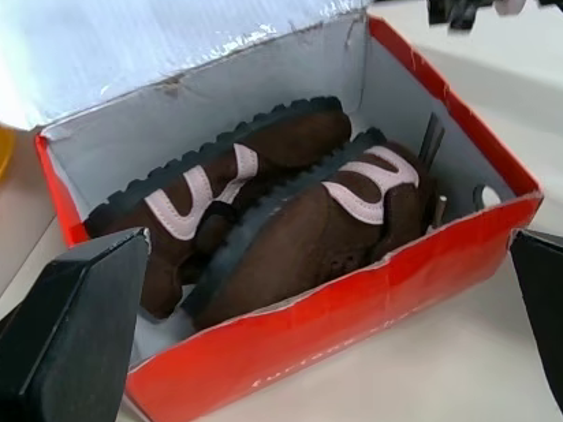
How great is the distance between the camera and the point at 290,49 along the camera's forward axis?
32.2 centimetres

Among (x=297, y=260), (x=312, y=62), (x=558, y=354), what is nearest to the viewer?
(x=558, y=354)

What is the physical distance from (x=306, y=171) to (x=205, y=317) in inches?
4.17

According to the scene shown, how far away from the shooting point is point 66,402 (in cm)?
6.5

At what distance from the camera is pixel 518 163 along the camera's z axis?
0.863 ft

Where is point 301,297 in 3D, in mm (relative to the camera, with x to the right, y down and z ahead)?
(8, 36, 226)

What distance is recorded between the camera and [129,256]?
3.68 inches

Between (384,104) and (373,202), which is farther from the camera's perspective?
(384,104)

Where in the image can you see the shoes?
[258, 213]

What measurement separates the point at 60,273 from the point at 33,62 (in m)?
0.25

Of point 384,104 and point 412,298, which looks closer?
point 412,298

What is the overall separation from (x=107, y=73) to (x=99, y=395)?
0.24 m

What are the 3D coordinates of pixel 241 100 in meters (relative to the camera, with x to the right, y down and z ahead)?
(-0.024, -0.067, 0.329)

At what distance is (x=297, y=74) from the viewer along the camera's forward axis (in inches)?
13.21

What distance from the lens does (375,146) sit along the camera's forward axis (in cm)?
30.2

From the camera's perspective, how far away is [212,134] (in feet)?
1.10

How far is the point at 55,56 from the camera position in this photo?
0.29 meters

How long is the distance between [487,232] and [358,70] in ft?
0.50
